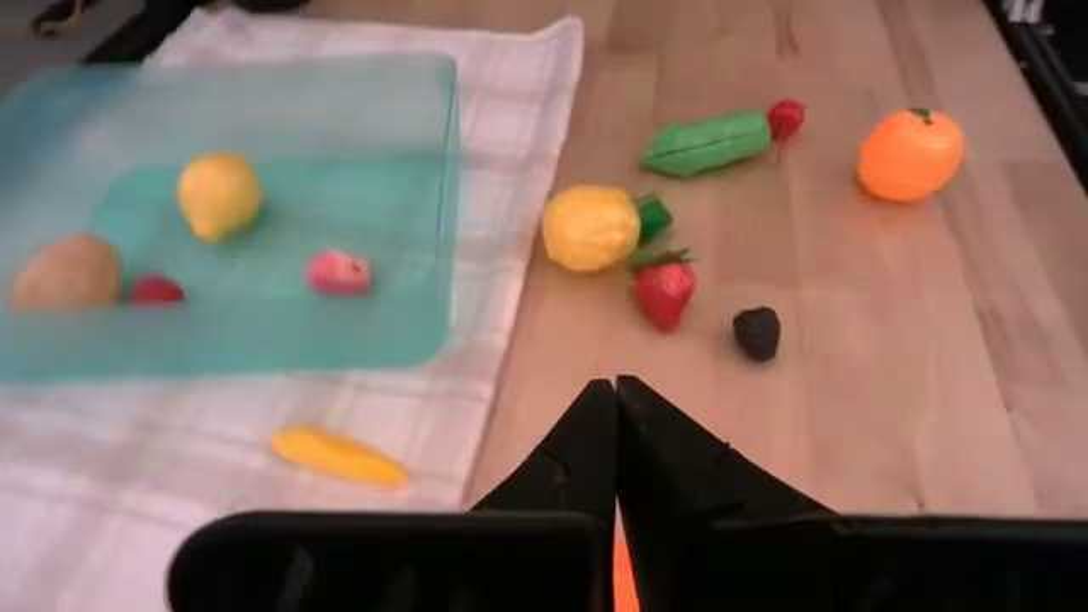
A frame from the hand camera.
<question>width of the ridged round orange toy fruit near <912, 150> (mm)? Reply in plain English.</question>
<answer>Side to side, the width of the ridged round orange toy fruit near <912, 150> is about 51 mm.</answer>
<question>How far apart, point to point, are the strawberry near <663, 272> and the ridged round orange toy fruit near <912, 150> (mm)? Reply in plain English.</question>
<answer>Going straight from the strawberry near <663, 272> to the ridged round orange toy fruit near <912, 150> covers 174 mm.</answer>
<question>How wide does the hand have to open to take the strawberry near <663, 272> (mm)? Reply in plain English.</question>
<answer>Measured across, the strawberry near <663, 272> comes to 30 mm.</answer>
